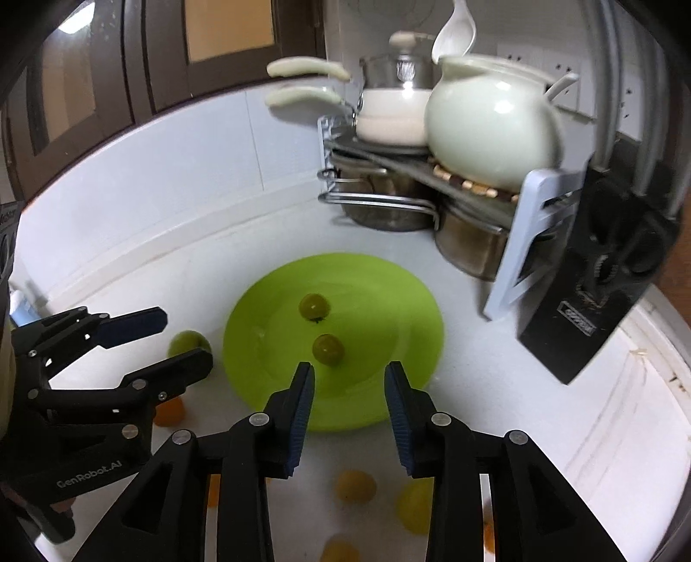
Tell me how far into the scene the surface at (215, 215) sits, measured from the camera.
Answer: 42.8 cm
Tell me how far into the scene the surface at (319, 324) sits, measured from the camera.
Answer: 27.4 cm
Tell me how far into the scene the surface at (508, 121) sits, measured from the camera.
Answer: 15.2 cm
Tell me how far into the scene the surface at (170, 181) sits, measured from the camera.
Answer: 35.7 cm
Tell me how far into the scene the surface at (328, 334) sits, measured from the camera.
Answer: 24.4 cm
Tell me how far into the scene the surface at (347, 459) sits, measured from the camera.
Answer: 17.9 cm
